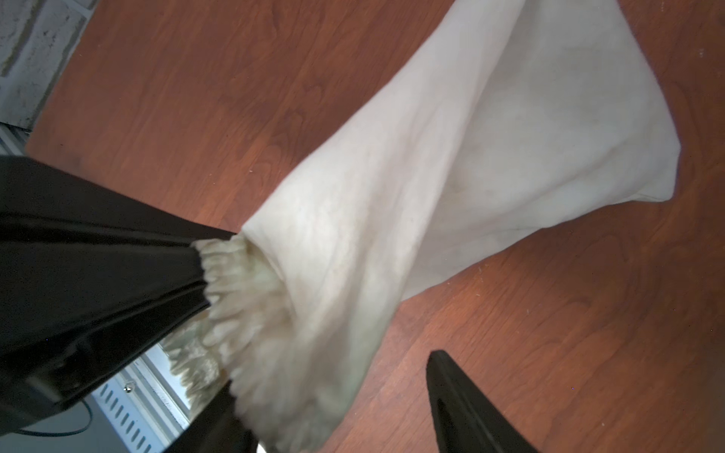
hand move to the cream cloth sack at (517, 129): right: 9 cm / up: 7 cm / forward: 8 cm
